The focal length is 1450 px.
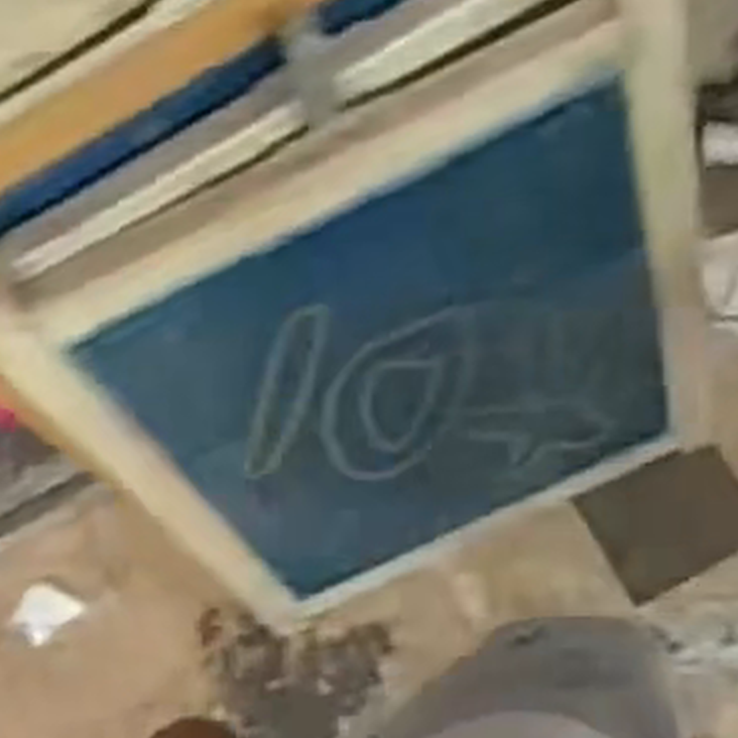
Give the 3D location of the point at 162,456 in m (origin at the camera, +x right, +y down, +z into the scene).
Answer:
(-0.157, 0.066, 1.094)

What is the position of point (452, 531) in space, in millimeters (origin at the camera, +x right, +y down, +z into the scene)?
(82, 160, 1429)

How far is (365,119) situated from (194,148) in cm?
10.8

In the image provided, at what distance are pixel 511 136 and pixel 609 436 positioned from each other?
1.542ft

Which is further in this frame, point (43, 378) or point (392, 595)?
point (392, 595)

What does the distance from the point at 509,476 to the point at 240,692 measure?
14.53 inches

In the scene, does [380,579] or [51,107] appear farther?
[380,579]

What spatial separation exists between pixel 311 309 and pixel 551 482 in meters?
0.481

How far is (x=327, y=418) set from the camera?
1.156 metres

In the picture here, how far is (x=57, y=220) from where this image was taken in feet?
2.986

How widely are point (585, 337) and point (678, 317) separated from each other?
106 millimetres

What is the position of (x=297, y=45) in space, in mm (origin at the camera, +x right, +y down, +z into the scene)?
(-44, -195, 906)

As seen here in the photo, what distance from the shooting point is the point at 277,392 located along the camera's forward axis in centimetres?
109.7

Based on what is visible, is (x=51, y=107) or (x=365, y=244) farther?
(x=365, y=244)

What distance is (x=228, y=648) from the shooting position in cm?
148.8

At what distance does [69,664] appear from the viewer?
152.8cm

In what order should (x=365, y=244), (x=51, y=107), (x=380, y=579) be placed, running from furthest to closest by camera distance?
(x=380, y=579), (x=365, y=244), (x=51, y=107)

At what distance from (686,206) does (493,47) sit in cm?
27.7

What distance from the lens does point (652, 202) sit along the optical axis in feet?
3.581

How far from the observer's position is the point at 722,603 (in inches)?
56.70

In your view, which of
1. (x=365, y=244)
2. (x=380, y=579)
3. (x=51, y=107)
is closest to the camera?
(x=51, y=107)

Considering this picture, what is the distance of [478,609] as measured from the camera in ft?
4.786

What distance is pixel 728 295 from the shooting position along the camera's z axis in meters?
1.481
